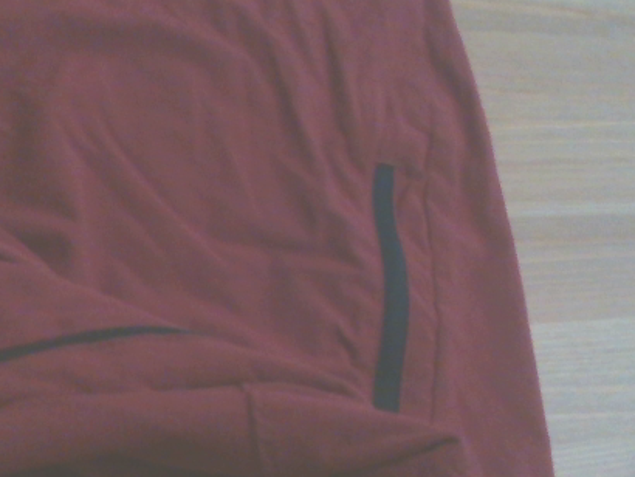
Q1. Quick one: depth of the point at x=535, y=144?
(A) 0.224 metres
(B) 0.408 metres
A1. (B)

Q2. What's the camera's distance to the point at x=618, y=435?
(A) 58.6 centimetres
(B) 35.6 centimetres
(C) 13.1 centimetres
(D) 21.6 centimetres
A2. (B)

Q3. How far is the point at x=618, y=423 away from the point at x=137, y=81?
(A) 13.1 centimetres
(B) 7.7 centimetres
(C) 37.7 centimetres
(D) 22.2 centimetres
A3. (D)

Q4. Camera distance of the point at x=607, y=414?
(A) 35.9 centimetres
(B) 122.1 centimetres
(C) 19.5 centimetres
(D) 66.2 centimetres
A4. (A)

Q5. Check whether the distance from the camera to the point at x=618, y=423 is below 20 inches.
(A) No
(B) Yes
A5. (B)

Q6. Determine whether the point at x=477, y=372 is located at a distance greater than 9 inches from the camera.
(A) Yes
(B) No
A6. (A)

